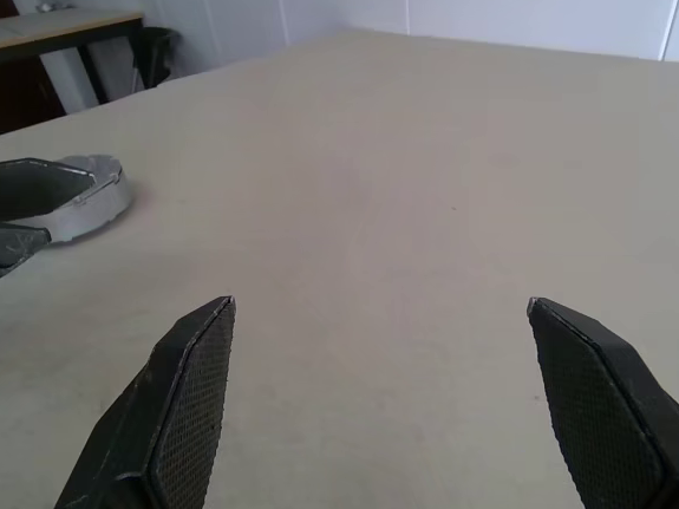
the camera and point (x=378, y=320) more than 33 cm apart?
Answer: nope
